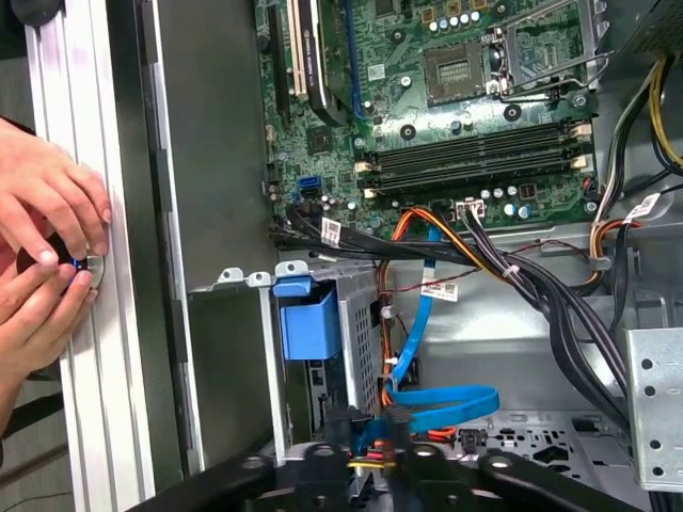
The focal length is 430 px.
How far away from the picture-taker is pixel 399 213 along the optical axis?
1.080 feet

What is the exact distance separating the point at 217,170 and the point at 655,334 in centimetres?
24.7

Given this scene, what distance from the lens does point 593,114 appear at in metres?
0.293

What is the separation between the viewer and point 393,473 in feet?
0.380

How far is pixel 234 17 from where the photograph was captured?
0.327 meters

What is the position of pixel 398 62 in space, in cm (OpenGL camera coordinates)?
(4.6, 15.4, -32.8)

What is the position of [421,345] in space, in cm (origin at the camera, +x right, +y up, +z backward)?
(6.7, -6.9, -34.6)

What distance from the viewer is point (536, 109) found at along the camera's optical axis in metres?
0.298

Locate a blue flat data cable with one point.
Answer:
(432, 400)

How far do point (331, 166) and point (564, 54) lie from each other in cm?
18.4

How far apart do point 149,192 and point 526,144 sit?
0.806 feet

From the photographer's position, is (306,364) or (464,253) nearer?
(306,364)

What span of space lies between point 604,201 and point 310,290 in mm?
210

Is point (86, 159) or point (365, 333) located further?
point (86, 159)

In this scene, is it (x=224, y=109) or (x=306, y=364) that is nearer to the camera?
(x=306, y=364)

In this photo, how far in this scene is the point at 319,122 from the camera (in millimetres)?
350

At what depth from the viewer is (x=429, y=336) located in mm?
344

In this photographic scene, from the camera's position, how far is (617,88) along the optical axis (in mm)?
290
